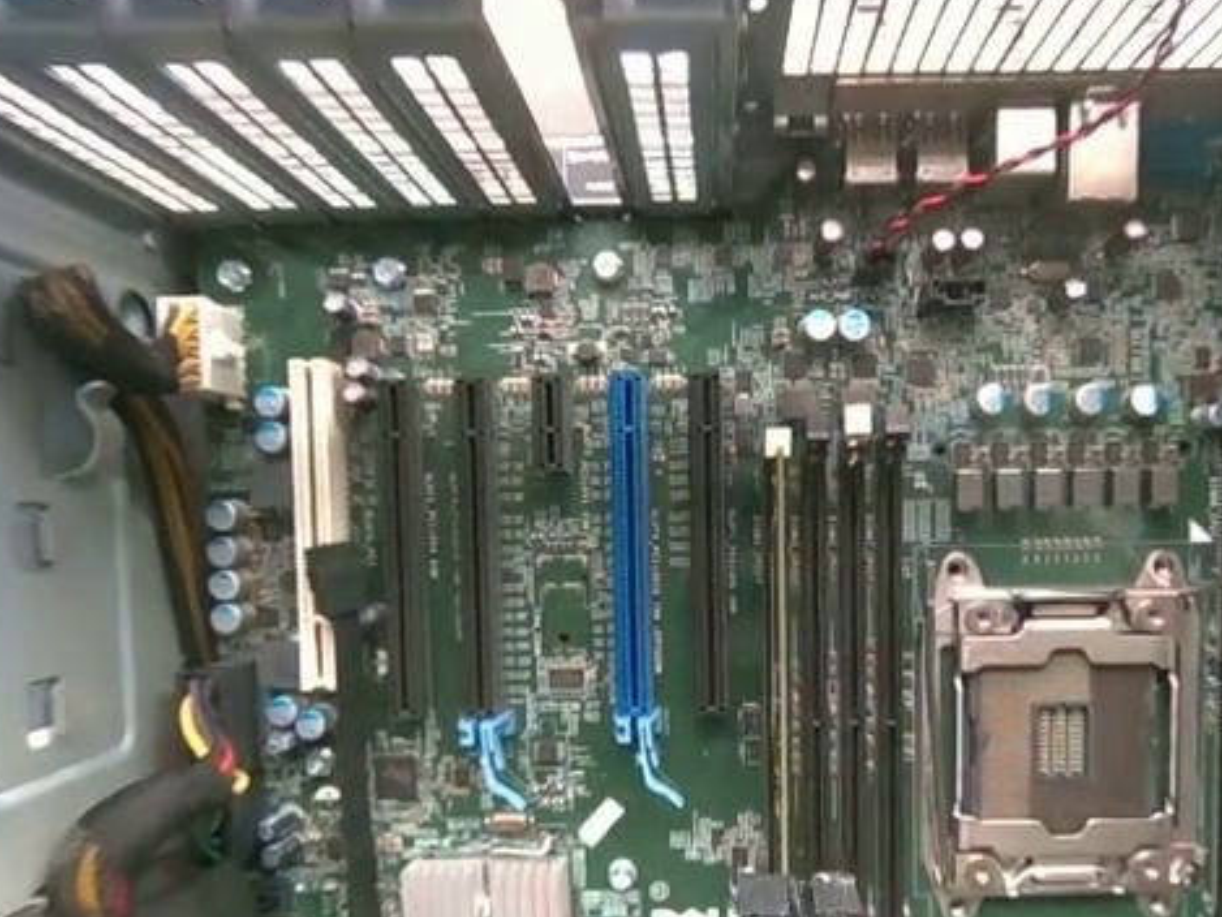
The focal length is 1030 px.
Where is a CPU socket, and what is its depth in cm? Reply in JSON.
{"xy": [1059, 699], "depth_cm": 27.9}
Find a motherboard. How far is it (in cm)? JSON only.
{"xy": [793, 535], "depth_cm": 27.8}
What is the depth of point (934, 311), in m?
0.271
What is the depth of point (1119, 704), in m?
0.280
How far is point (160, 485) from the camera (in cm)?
26.1
